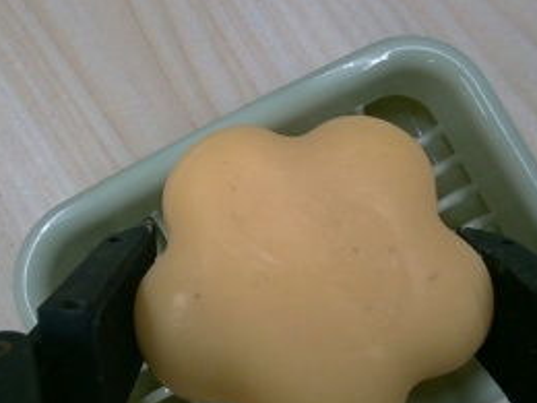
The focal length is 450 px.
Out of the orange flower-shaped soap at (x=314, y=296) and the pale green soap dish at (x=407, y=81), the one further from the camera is the pale green soap dish.
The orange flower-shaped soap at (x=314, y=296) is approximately 0.058 metres in width.
